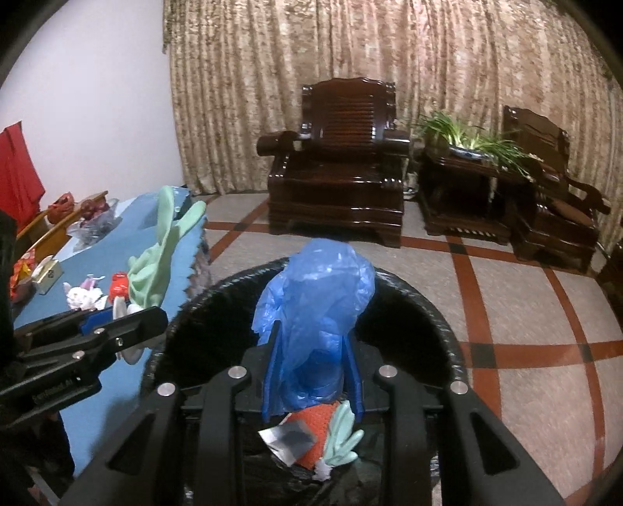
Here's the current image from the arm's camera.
1. The crumpled blue plastic bag is how far from the camera?
4.4 inches.
2. Depth reading at the bin located at (428, 308)?
9.7 inches.
3. Give a pixel on a plant, and its distance along the optical axis in inches.
(467, 136), 42.9 inches
4. How far do you reckon the spot at (442, 135) is from the spot at (229, 363)?
64.2 inches.
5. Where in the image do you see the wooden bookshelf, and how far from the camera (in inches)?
I can't spot any wooden bookshelf.
